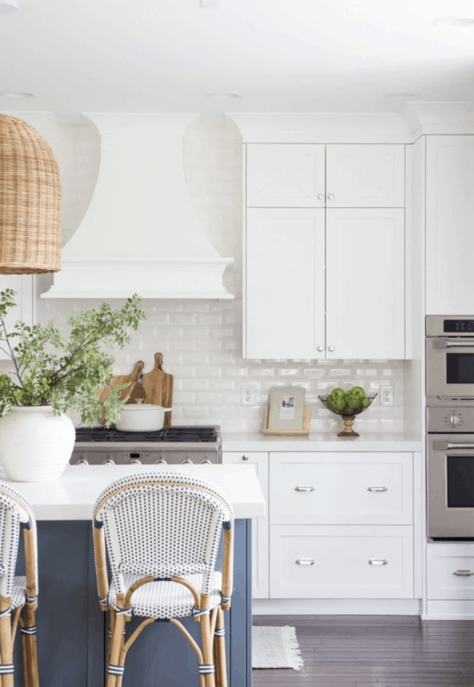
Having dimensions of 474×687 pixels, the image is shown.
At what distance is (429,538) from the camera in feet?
13.5

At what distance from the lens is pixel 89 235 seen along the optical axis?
427 centimetres

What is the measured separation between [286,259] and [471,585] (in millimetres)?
2028

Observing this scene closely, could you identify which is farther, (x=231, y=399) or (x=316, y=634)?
(x=231, y=399)

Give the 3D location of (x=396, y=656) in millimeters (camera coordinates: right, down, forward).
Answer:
(735, 1440, 3556)

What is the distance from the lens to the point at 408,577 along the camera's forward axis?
4108 mm

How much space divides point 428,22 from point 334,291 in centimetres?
166

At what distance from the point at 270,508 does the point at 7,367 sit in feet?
6.08

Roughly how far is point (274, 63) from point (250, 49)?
218 millimetres

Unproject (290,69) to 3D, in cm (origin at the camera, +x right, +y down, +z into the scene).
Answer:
(25, -129, 359)

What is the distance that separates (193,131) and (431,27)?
1.88m

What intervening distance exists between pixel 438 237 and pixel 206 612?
262 centimetres

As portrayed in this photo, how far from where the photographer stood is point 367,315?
4.36m

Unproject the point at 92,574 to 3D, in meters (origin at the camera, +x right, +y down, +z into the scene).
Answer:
(-0.48, 0.77, 2.60)

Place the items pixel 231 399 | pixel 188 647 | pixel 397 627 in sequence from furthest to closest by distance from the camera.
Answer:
pixel 231 399 > pixel 397 627 > pixel 188 647

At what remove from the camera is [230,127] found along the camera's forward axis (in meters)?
4.56

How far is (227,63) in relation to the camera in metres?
3.52

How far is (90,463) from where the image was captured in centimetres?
401

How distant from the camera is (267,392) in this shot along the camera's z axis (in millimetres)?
4705

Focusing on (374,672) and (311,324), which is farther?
(311,324)

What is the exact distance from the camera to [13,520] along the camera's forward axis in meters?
2.19

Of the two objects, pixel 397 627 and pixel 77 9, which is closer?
pixel 77 9

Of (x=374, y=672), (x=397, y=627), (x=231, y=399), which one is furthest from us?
(x=231, y=399)
